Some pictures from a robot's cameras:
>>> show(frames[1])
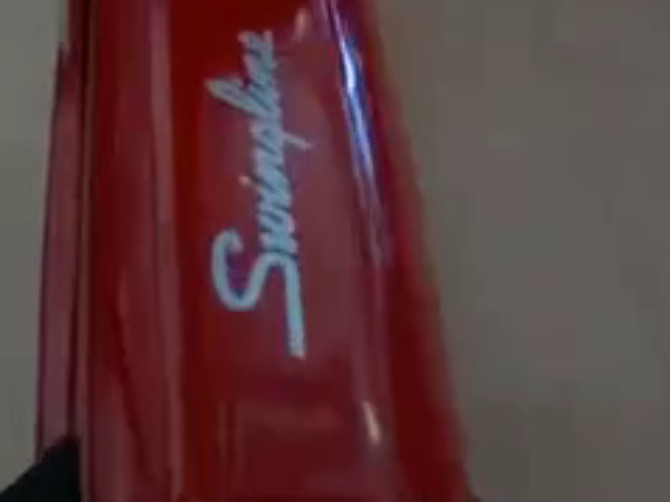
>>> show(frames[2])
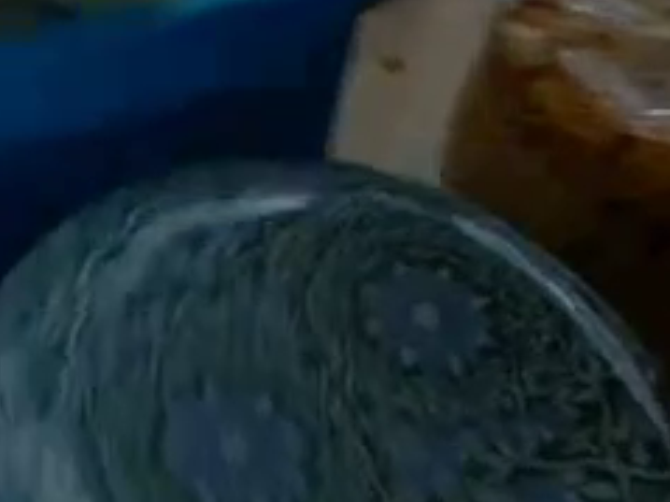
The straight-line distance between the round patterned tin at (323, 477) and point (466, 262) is 1 inch.
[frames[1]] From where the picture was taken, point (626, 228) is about 6 inches away.
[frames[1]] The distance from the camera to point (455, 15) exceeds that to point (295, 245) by 4 inches.
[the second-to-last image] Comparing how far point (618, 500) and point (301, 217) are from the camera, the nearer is point (301, 217).
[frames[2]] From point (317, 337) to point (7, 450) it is 1 inch.
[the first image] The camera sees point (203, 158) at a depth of 3 inches.
